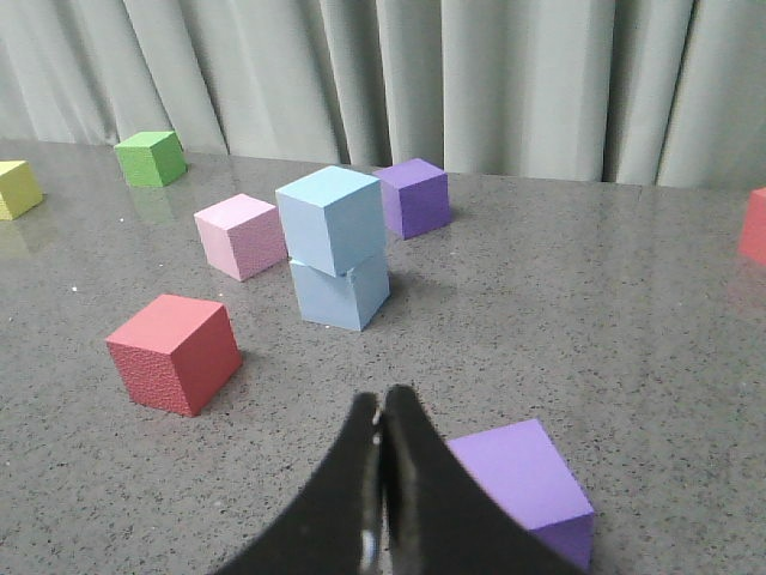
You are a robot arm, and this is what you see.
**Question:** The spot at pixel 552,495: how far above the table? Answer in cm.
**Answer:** approx. 6.1 cm

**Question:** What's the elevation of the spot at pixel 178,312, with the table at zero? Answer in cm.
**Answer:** approx. 6.0 cm

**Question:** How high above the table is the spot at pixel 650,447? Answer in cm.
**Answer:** approx. 0.0 cm

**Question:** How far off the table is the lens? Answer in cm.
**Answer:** approx. 30.1 cm

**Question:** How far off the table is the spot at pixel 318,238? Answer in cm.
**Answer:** approx. 9.3 cm

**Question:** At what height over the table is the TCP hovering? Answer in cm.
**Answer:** approx. 21.3 cm

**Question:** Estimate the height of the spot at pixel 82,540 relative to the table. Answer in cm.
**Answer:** approx. 0.0 cm

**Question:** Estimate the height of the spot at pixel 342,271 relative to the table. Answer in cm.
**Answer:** approx. 6.3 cm

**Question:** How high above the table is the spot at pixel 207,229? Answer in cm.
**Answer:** approx. 4.9 cm

